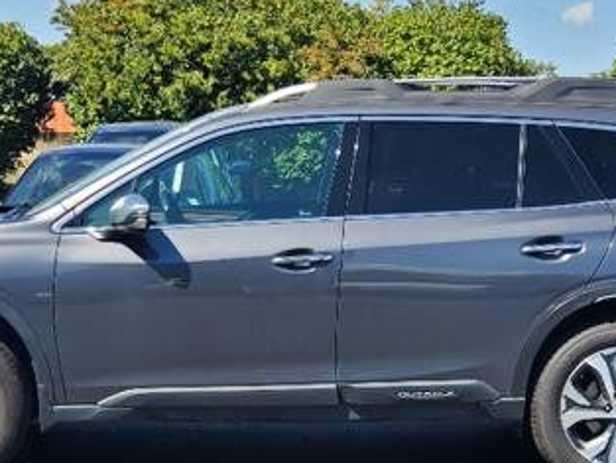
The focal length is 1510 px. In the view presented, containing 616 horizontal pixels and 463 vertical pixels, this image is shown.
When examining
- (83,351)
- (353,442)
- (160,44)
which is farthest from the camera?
(160,44)

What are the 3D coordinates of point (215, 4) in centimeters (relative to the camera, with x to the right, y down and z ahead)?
(-133, -324, 2173)

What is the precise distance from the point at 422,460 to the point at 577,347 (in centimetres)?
113

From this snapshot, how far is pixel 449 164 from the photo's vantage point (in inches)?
261

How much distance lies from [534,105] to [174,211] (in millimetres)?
1677

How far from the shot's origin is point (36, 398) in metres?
6.55

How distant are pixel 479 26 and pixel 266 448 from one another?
1665 cm

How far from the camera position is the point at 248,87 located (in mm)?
21276

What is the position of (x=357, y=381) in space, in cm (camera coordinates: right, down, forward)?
(21, 64, 647)

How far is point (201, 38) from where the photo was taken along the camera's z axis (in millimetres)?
20779

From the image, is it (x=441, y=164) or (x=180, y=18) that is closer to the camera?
(x=441, y=164)

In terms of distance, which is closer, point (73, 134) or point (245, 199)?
point (245, 199)

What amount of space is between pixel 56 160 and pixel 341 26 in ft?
35.2

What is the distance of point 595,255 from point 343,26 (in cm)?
1665

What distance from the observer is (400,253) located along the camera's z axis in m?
6.45

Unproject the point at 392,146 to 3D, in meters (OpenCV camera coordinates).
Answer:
(0.37, -0.37, 6.64)

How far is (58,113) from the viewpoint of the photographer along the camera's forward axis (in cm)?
2779

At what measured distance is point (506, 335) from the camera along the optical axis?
6455mm

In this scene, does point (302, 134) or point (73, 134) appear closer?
point (302, 134)

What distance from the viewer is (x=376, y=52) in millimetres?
21842

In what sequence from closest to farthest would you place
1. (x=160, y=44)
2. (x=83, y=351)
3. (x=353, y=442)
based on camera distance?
(x=83, y=351)
(x=353, y=442)
(x=160, y=44)

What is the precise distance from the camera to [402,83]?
7.14 m

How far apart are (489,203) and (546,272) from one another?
401mm
